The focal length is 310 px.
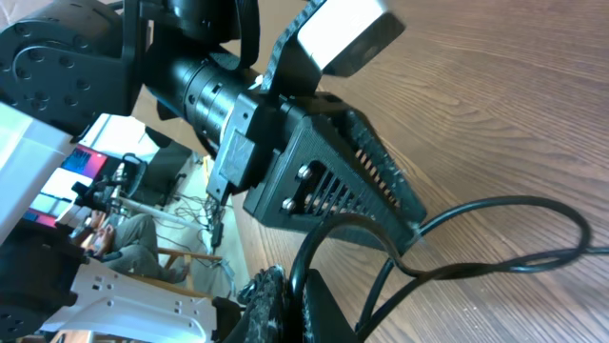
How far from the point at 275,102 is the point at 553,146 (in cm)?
38.5

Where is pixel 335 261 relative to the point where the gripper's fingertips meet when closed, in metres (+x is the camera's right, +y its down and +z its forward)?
(0.059, 0.125, 0.445)

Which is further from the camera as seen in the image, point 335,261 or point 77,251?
point 335,261

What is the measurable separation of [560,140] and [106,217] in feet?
7.66

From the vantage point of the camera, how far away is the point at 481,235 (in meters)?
0.39

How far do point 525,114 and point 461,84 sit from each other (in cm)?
12.4

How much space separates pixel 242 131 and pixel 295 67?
0.167 ft

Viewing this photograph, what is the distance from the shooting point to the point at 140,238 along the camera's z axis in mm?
1865

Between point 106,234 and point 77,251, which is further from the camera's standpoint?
point 106,234

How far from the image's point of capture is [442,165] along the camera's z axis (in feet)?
1.55

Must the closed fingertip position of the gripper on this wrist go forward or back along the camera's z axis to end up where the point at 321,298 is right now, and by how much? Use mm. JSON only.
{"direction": "back", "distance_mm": 23}

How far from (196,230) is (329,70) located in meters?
2.98

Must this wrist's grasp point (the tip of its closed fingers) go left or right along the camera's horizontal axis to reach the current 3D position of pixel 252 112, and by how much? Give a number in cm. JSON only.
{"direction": "left", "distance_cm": 2.3}

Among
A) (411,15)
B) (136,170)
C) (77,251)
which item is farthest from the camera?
(136,170)

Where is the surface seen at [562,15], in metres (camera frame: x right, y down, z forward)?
(0.372, -0.220, 0.437)

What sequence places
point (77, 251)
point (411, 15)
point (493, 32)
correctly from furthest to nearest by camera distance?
point (411, 15) → point (493, 32) → point (77, 251)

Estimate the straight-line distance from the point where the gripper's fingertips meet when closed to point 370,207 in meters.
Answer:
0.07

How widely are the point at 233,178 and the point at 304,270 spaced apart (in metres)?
0.09

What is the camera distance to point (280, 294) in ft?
0.24

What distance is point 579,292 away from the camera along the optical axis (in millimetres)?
301

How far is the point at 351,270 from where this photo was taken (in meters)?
0.51

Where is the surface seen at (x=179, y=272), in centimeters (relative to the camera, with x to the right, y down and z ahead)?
(-85.1, 70.9, 213.5)

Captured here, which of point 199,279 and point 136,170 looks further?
point 136,170

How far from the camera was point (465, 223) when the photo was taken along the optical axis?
16.08 inches

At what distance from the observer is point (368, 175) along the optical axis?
6.04 inches

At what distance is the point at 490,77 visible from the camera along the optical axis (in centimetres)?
47.7

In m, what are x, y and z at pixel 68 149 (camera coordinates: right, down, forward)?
(-0.158, -0.014, 0.208)
